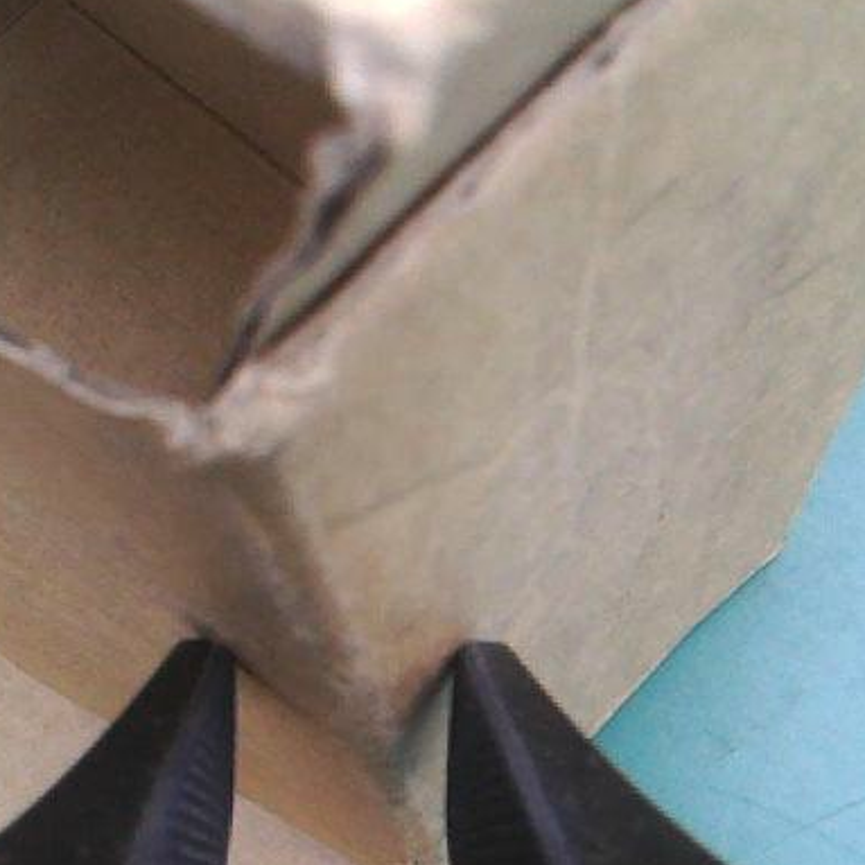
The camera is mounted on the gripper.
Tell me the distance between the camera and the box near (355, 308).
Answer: 2.8 inches
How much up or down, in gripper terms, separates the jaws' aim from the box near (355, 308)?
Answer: up: 2.2 inches
